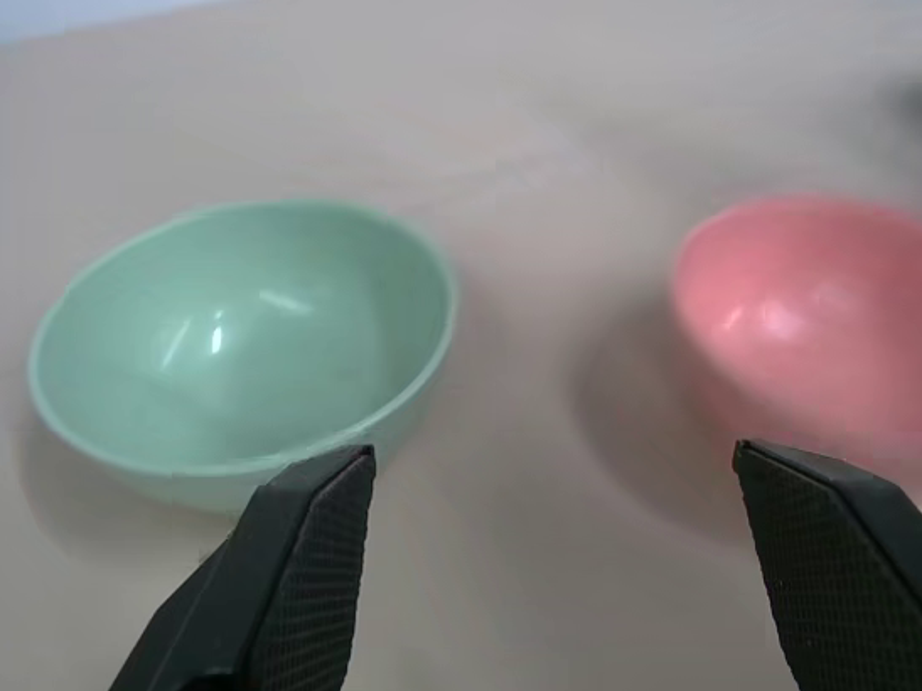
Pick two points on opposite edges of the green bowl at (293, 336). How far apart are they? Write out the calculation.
Actual size: about 13.5 cm
Endpoints: (44, 422), (454, 282)
Size in the image = sqrt((454 - 44)^2 + (422 - 282)^2) = 433 px
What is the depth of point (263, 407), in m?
0.256
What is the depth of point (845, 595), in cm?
7.2
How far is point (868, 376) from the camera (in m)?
0.268
